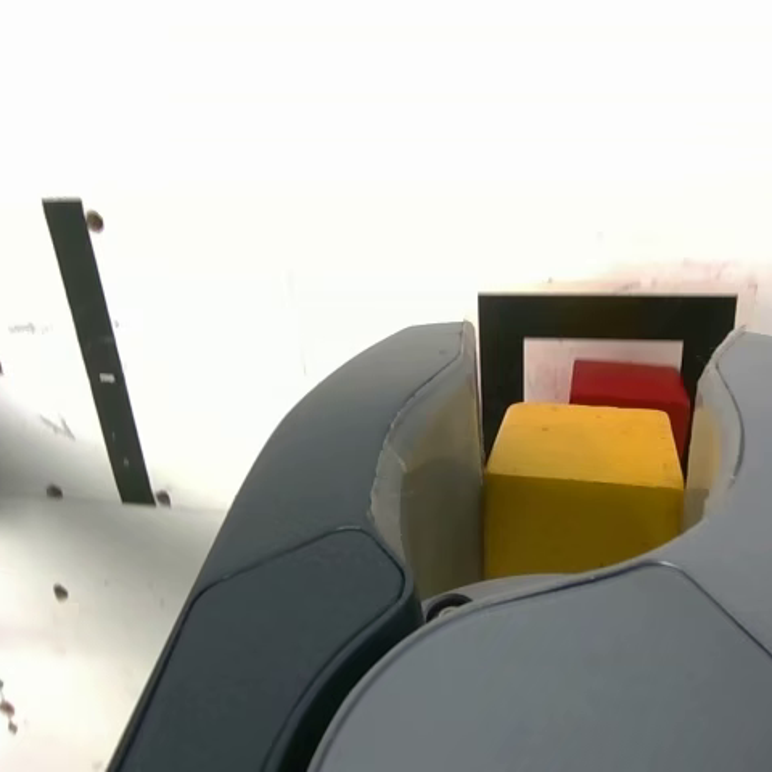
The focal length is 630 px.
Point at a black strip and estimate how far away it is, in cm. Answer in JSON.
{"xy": [65, 213], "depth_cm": 27.1}
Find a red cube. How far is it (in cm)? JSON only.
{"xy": [611, 385], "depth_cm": 22.6}
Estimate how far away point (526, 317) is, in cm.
24.9
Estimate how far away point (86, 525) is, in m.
0.330
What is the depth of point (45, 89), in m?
0.254
